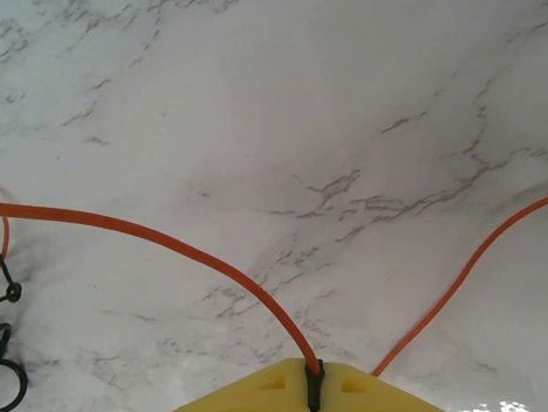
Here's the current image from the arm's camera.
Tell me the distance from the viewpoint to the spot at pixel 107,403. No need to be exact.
It's about 19 cm away.
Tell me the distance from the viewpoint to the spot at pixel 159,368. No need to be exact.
It's about 18 cm away.
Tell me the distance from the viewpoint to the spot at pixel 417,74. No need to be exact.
It's about 13 cm away.
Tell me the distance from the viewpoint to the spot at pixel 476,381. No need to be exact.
It's about 13 cm away.
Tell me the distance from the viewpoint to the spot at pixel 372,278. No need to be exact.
It's about 14 cm away.
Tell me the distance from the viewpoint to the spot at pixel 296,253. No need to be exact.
It's about 15 cm away.
